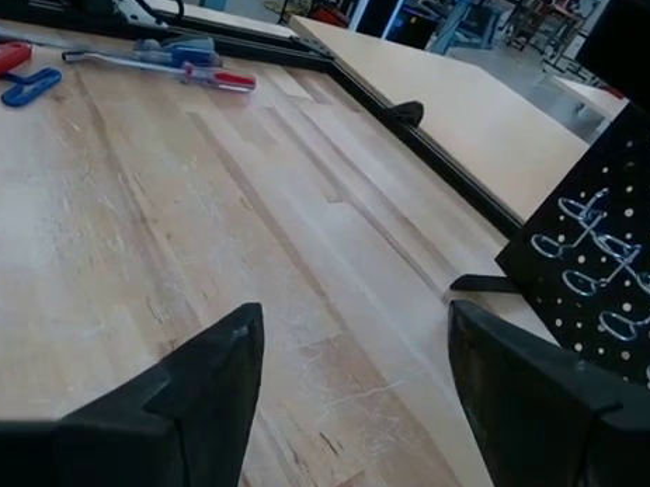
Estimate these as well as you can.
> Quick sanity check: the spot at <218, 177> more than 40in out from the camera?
Nope.
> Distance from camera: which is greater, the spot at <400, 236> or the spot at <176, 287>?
spot at <400, 236>
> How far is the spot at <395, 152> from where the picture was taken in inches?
24.5
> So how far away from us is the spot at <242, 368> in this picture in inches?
3.2
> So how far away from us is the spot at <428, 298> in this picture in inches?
15.8
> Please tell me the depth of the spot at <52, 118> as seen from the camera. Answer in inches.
14.8
